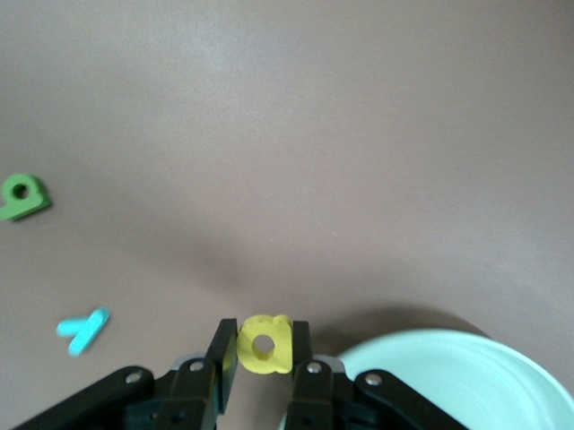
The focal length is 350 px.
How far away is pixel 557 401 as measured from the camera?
20.9 centimetres

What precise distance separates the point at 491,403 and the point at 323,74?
239mm

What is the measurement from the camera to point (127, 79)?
22.0 cm

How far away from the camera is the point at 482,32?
211mm

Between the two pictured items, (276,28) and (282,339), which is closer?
(282,339)

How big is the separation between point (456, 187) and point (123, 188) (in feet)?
0.706

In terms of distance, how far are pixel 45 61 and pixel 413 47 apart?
0.765ft

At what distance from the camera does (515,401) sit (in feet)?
0.728

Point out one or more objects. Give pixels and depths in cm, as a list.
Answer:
- green plate [465, 381]: 22.4 cm

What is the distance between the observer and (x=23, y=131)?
22.5cm

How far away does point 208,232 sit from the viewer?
22.7cm

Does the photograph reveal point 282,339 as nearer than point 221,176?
Yes

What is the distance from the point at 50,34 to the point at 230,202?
15.6 centimetres

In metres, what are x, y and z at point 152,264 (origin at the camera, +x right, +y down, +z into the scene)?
(-0.091, 0.032, 0.230)

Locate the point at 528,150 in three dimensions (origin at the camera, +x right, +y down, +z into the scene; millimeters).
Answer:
(151, -41, 217)

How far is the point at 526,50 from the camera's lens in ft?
0.695

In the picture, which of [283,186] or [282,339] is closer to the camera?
[282,339]

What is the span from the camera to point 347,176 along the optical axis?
222 mm
